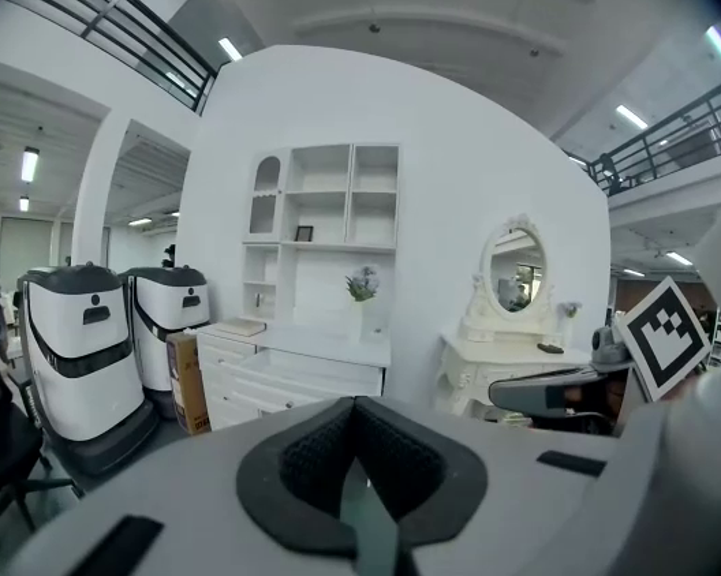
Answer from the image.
The distance from the desk at (298, 363) to the spot at (208, 268) is 137 cm.
The spot at (387, 255) is at a depth of 138 cm.
Seen from the camera, the desk at (298, 363) lies at a depth of 89 cm.
Out of the spot at (193, 378) and the spot at (221, 220), the one further from the camera is the spot at (221, 220).
The spot at (482, 333) appears at a camera distance of 118 cm.
